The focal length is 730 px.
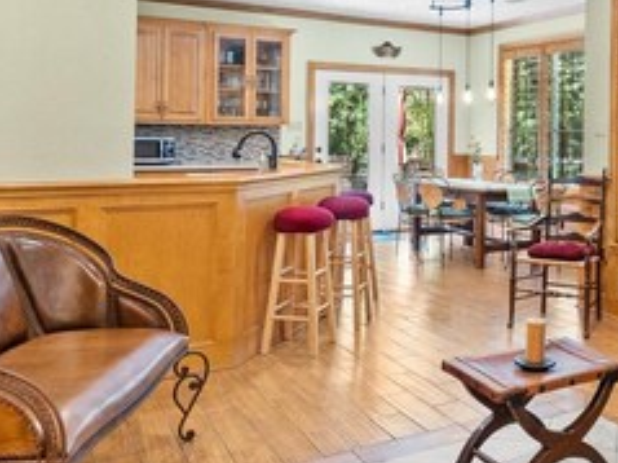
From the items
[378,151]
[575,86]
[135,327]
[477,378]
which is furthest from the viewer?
[378,151]

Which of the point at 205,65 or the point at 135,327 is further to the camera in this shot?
the point at 205,65

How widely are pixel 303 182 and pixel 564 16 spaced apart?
14.2ft

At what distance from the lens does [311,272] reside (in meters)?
4.54

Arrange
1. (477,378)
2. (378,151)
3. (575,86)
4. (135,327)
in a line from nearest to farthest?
1. (477,378)
2. (135,327)
3. (575,86)
4. (378,151)

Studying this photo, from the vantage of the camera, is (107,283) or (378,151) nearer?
(107,283)

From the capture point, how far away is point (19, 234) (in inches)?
133

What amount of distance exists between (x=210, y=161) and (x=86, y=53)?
4.49 metres

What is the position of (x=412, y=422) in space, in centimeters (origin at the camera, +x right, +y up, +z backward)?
(49, -85, -349)

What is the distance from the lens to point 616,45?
4.82 metres

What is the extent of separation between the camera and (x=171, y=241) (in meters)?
4.22

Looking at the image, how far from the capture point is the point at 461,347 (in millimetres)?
4567

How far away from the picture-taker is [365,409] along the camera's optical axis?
3684 mm

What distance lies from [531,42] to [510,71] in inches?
23.1

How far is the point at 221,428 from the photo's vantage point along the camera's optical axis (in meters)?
3.60

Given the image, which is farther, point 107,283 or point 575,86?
point 575,86

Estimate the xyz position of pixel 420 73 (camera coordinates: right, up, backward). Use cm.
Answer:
(142, 204, -937)

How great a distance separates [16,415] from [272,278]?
2327 millimetres

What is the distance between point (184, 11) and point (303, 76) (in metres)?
1.50

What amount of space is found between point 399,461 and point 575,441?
28.3 inches

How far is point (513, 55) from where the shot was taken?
28.1 feet

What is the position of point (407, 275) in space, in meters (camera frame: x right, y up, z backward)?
(0.90, -0.38, -6.74)

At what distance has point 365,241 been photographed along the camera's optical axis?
528 cm
